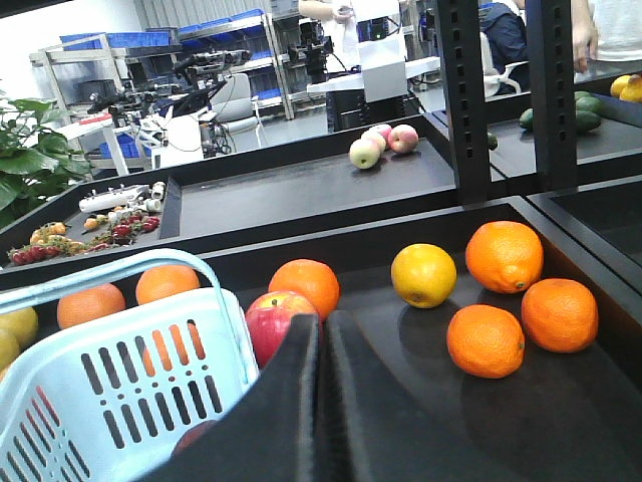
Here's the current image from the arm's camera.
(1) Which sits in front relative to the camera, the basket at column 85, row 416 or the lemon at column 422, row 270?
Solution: The basket.
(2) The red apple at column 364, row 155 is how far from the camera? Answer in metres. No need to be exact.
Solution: 1.31 metres.
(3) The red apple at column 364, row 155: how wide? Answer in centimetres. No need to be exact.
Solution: 8 centimetres.
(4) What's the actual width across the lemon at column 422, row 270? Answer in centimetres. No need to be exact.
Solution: 8 centimetres.
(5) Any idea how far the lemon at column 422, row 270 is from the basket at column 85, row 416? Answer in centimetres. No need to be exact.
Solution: 40 centimetres.
